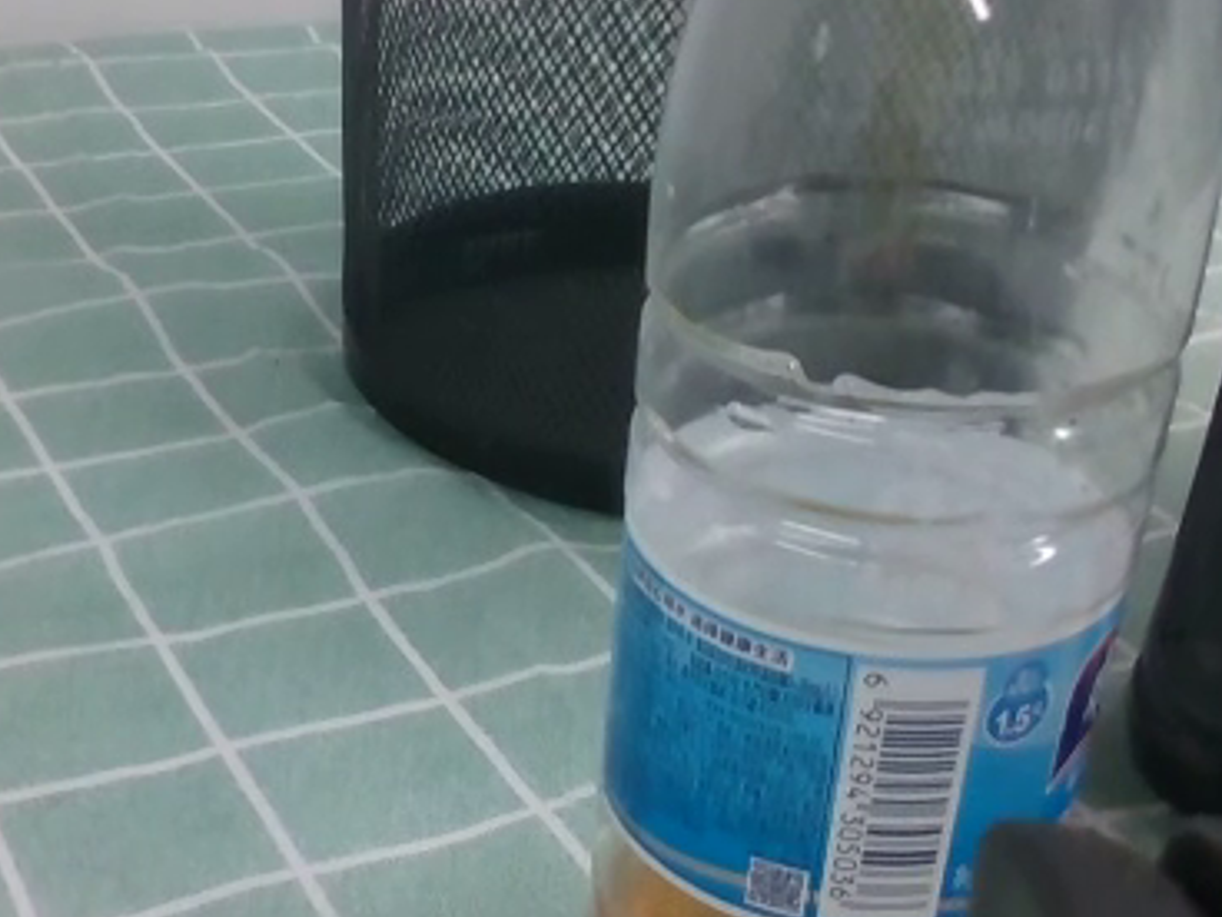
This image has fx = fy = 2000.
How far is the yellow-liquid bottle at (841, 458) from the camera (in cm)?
23.0
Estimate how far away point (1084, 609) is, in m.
0.233
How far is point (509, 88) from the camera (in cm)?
47.5
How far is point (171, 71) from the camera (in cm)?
70.6
